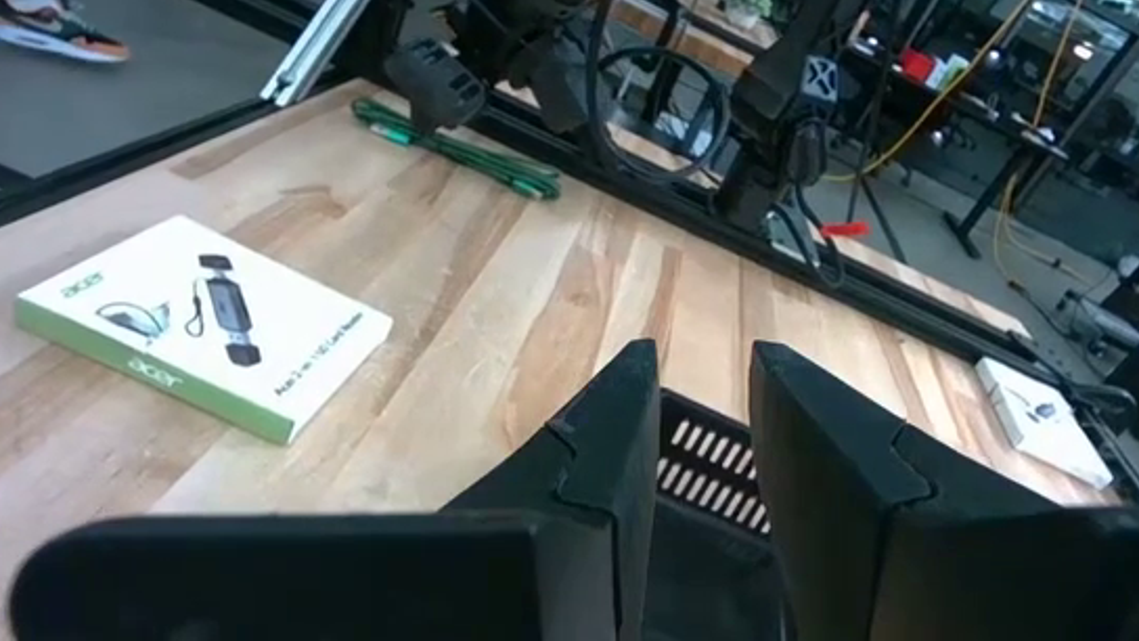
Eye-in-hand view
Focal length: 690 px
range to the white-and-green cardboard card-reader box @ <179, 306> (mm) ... 287
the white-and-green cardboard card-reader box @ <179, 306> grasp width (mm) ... 117
